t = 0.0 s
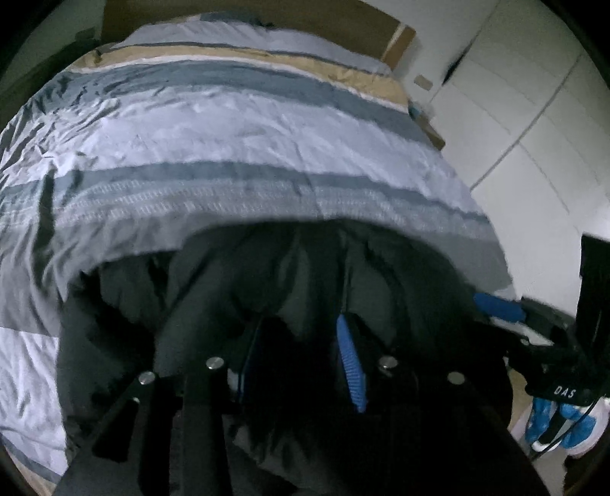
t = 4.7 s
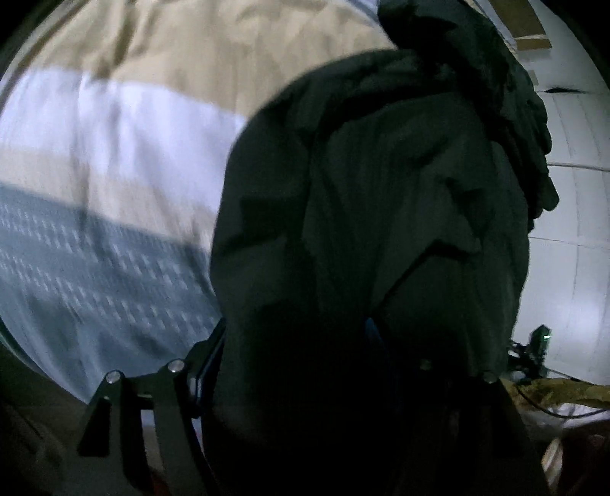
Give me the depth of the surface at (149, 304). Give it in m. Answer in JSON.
{"estimate_m": 0.144}

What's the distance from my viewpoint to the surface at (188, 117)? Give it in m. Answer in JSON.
{"estimate_m": 0.129}

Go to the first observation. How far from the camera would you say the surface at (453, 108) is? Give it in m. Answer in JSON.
{"estimate_m": 1.205}

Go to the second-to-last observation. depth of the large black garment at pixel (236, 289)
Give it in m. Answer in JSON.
{"estimate_m": 0.144}

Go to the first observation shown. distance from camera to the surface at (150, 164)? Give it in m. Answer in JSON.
{"estimate_m": 0.293}

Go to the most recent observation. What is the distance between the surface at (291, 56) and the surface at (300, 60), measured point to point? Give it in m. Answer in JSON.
{"estimate_m": 0.010}

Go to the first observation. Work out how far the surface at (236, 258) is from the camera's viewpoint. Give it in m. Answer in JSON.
{"estimate_m": 0.157}

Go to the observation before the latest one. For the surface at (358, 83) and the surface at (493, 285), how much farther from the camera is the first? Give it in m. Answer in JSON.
{"estimate_m": 0.434}

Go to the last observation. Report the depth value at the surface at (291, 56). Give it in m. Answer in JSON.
{"estimate_m": 0.151}

